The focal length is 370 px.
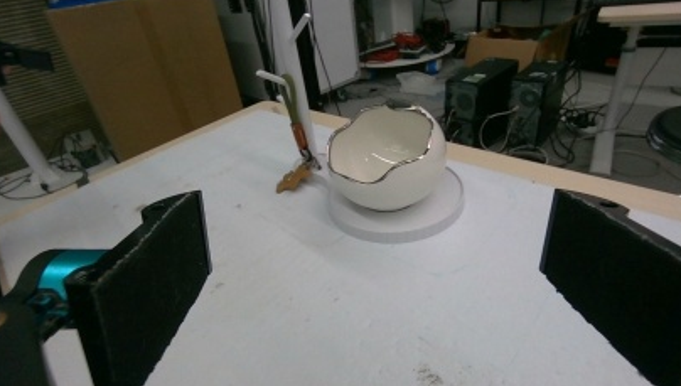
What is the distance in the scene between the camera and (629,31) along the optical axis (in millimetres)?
1365

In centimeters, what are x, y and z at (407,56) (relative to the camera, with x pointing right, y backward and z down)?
(57.1, -314.7, -117.5)

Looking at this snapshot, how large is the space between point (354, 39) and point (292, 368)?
2725 millimetres

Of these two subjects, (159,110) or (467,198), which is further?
(159,110)

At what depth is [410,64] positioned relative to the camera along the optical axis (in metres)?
3.136

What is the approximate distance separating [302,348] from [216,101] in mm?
2008

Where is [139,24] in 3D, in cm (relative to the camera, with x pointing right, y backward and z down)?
(-94.8, -168.9, -79.4)

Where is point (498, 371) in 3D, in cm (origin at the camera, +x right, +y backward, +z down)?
(11.4, -26.5, 12.9)

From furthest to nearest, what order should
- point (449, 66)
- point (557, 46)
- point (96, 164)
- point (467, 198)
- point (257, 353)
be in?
point (449, 66) → point (557, 46) → point (96, 164) → point (467, 198) → point (257, 353)

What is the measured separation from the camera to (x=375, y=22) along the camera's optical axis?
126.86 inches

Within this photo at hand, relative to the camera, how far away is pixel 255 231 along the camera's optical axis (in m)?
0.447

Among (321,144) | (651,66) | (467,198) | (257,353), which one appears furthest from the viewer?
(651,66)

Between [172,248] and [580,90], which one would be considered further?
[580,90]

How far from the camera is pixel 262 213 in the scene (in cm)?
47.9

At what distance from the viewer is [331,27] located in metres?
2.518

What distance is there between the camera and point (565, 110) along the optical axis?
186.8 centimetres

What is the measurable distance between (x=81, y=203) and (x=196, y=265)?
0.622 m

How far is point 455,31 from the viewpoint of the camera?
325.9cm

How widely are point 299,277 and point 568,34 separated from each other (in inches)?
109.29

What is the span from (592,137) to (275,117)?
159.5cm

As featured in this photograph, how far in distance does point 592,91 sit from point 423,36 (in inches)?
63.05

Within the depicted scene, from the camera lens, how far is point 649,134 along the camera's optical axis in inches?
35.33

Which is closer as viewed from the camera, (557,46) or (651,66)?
(651,66)
